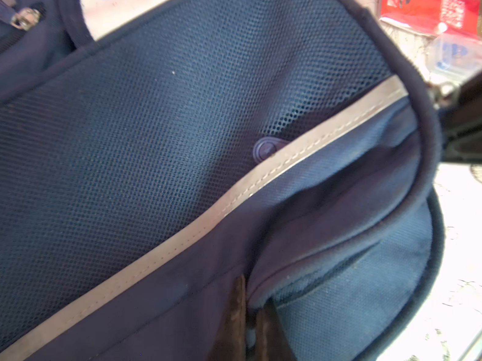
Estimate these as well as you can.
Seen from the camera, does reaching the zip at pixel column 24, row 19 from its right put the hand between the red packet at pixel column 427, row 14 and the zip at pixel column 24, row 19?
Answer:
yes
To touch the zip at pixel column 24, row 19 and then the red packet at pixel column 427, row 14, should the gripper travel to the right or left?
Answer:
right
Sorting objects by depth in ascending order, with depth measured from the camera, which comes last, the zip at pixel column 24, row 19 or the red packet at pixel column 427, row 14?
Answer:
the red packet
